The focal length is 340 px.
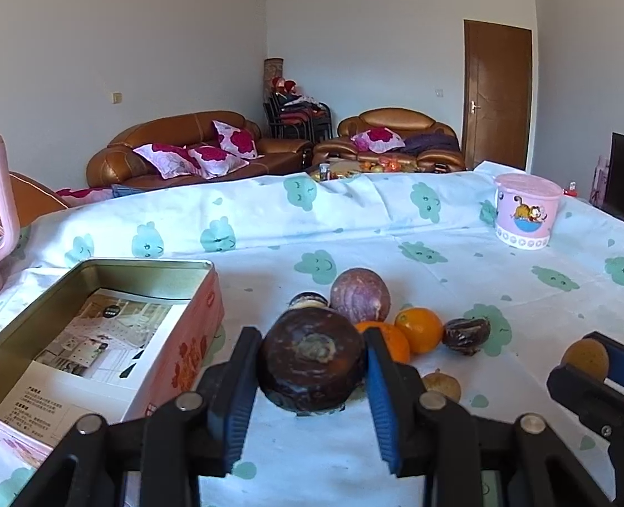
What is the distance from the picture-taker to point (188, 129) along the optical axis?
2.68 meters

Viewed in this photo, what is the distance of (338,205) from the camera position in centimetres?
43.4

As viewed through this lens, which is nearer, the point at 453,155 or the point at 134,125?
the point at 134,125

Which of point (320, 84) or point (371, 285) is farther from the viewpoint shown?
point (320, 84)

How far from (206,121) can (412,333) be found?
3169 mm

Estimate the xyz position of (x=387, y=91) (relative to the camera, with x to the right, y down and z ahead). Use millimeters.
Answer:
(931, -2003, 3802)

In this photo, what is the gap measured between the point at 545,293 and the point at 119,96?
291.9 centimetres

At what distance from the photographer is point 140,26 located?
7.102ft

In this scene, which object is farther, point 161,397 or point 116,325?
point 116,325

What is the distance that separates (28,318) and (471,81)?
444.5 centimetres

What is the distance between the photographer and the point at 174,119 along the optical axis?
8.545ft

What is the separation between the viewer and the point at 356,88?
390.2cm

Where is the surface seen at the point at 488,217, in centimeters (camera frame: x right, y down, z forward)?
(27.0, -5.5, 47.1)

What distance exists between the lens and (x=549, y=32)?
2.54 metres

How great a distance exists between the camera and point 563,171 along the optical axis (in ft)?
9.07

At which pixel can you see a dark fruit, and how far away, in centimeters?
(312, 357), 10.1 centimeters

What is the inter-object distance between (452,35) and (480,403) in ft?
14.54

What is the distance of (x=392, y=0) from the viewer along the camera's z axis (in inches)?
130.13
